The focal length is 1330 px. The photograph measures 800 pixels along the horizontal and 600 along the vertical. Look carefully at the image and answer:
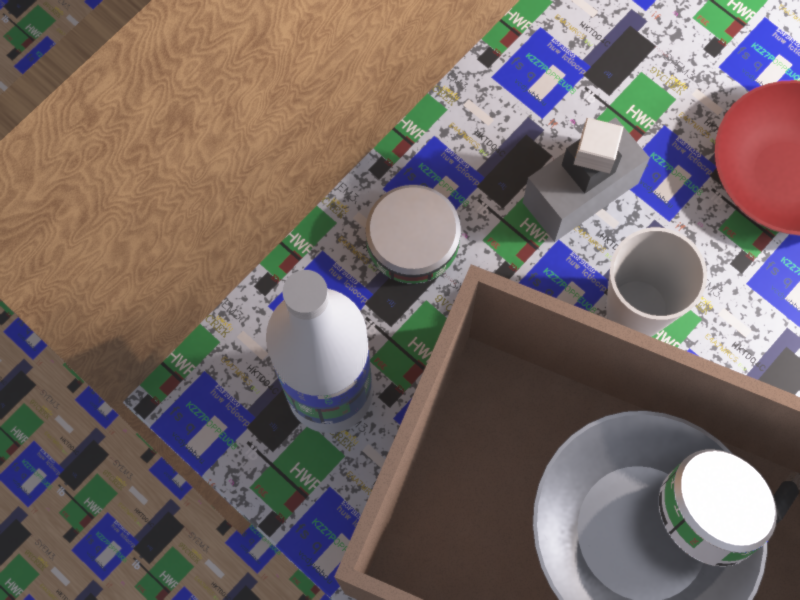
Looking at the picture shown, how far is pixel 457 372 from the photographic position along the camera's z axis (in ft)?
3.869

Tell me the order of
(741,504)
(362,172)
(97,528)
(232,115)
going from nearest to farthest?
(232,115), (741,504), (362,172), (97,528)

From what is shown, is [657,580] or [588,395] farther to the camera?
[588,395]

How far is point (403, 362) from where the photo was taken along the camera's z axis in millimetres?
1185

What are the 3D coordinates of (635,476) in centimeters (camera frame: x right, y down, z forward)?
(18.8, 14.1, 105.8)

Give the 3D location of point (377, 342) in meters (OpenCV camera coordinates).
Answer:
(-0.020, 0.038, 1.191)

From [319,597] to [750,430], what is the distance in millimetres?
1092

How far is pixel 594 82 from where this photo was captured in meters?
1.263

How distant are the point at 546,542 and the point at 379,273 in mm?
314

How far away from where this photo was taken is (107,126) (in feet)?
2.625

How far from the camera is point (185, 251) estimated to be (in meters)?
1.045

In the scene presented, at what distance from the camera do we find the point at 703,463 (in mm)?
1012

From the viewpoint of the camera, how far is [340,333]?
96.2 centimetres

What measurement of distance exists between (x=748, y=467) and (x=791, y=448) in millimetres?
90

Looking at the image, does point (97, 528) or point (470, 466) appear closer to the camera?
point (470, 466)

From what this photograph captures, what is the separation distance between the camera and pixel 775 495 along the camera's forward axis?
1051 millimetres

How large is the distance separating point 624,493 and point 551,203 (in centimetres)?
26.6
